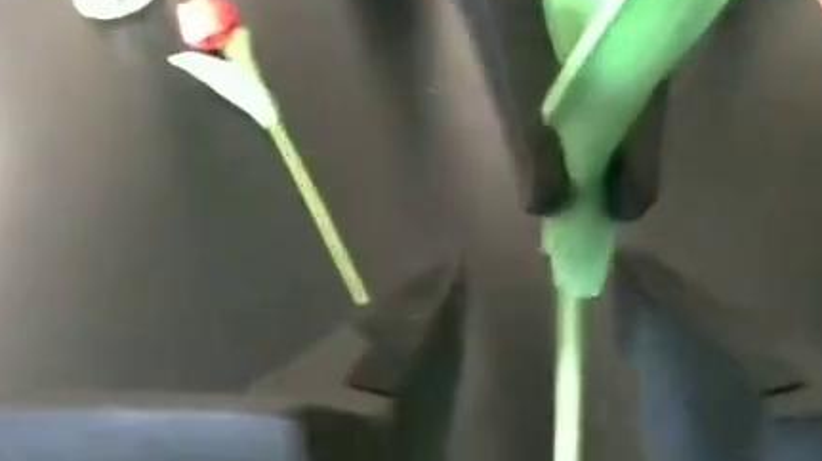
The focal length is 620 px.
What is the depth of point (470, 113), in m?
0.418
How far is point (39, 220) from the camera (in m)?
0.381
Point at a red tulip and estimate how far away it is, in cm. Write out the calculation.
Location: (206, 14)
Edges: (184, 38), (234, 6)
Size in the image = √((234 − 184)² + (38 − 6)²) = 59 px
Real size ≈ 4.3 cm
Depth = focal length × real size / size in the image = 620 × 4.3 / 59 = 45.2 cm
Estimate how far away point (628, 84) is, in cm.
7.3
